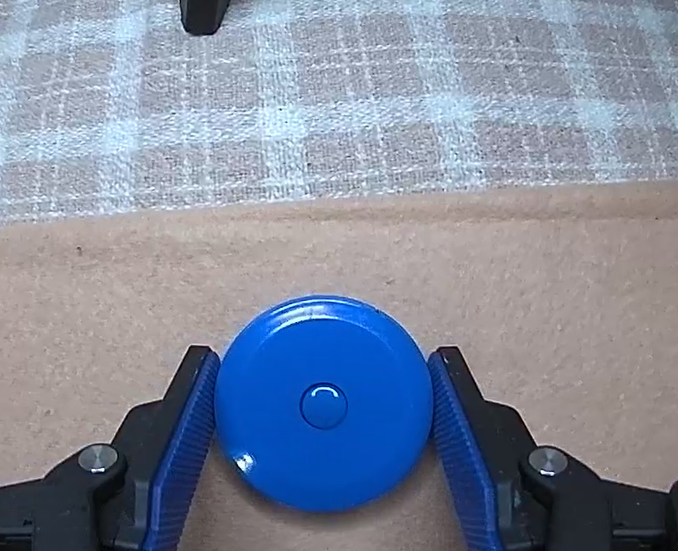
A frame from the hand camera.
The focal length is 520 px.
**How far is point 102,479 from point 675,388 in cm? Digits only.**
14.7

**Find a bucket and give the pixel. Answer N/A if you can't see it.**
N/A

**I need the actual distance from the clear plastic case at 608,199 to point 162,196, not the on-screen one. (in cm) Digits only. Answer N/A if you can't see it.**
N/A

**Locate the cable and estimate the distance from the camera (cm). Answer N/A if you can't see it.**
N/A

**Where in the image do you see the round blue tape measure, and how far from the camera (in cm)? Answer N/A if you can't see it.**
324,404, 11.1 centimeters

